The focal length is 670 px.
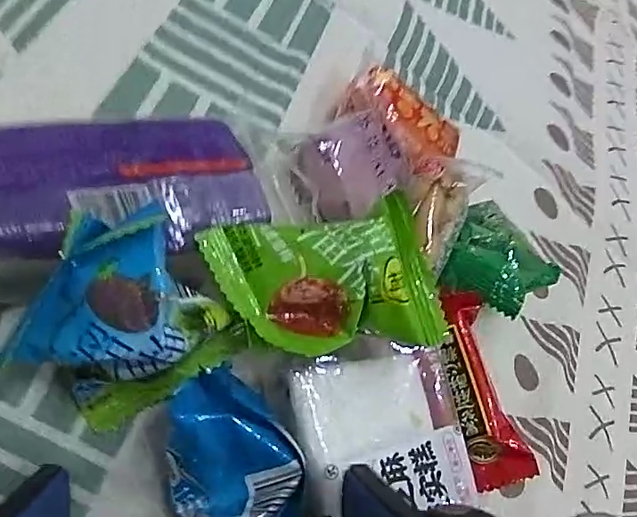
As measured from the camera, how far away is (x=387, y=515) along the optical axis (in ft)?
0.364

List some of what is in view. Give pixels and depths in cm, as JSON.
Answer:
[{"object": "red bar", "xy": [482, 403], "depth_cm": 20.2}, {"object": "long purple packet", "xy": [54, 181], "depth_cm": 14.3}, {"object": "dark green candy", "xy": [495, 260], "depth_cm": 21.2}, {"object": "orange packet", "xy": [400, 109], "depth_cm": 23.5}, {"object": "light green packet", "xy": [321, 277], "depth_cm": 16.1}, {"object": "white packet", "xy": [379, 420], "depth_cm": 17.4}]

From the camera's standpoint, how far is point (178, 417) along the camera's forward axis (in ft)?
0.460

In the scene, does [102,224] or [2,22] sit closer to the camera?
[102,224]

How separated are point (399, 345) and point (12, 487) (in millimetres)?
112

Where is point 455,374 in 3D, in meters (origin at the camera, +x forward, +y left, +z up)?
(0.204, -0.044, -0.035)

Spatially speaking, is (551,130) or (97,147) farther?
(551,130)

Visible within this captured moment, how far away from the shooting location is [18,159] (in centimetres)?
14.1

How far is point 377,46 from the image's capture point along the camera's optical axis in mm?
272

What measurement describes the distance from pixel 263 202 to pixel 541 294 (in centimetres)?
15.4

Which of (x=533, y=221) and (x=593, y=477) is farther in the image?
(x=533, y=221)

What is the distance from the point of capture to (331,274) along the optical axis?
0.528 feet

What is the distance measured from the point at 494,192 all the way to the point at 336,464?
161 millimetres

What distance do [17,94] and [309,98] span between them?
0.343ft

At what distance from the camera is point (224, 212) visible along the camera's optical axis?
6.51 inches

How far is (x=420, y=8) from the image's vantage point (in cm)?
30.6

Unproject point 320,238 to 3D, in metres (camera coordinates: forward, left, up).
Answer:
(0.163, 0.000, 0.005)

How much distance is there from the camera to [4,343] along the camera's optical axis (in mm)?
147
